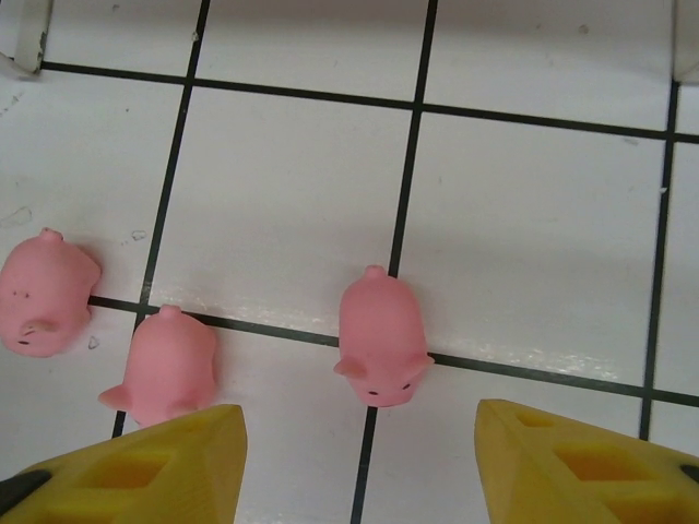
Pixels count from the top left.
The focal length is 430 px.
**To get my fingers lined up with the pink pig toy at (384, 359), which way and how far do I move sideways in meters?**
0.010 m right, roughly.

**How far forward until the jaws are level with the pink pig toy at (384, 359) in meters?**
That'd be 0.046 m.

